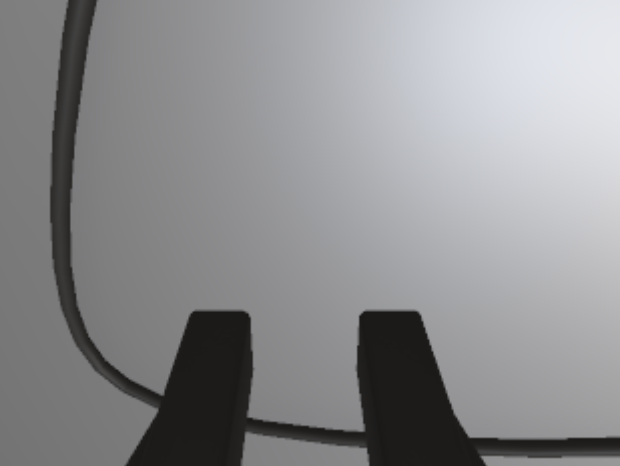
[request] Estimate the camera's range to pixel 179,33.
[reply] Pixel 179,33 has a depth from the camera of 11.0 centimeters.
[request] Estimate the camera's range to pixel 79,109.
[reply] Pixel 79,109 has a depth from the camera of 13.0 centimeters.
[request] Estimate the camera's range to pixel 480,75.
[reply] Pixel 480,75 has a depth from the camera of 10.0 centimeters.
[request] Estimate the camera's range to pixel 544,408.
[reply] Pixel 544,408 has a depth from the camera of 15.3 centimeters.
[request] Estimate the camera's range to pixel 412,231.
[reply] Pixel 412,231 has a depth from the camera of 12.6 centimeters.
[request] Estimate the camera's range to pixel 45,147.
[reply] Pixel 45,147 has a depth from the camera of 14.1 centimeters.
